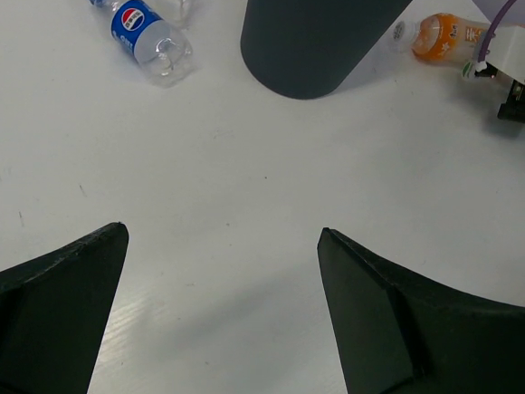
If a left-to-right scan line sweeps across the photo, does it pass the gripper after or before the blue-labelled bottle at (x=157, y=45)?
after
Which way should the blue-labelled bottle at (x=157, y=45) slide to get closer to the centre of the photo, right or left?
right
